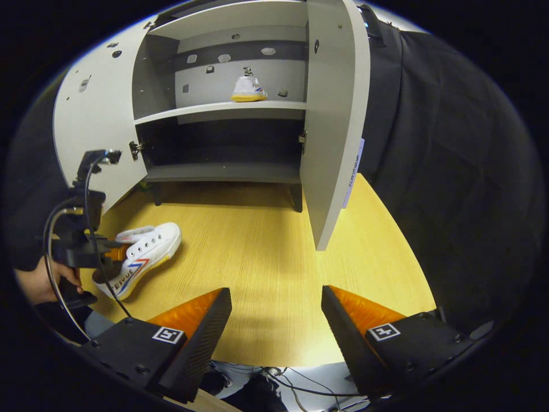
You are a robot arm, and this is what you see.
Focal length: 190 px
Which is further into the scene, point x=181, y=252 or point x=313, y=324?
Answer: The more distant is point x=181, y=252.
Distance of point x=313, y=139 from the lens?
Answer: Looks like 11.5 in.
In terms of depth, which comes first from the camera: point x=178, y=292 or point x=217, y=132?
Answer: I'd say point x=178, y=292.
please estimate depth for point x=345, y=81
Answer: The camera is 5.1 in from point x=345, y=81.
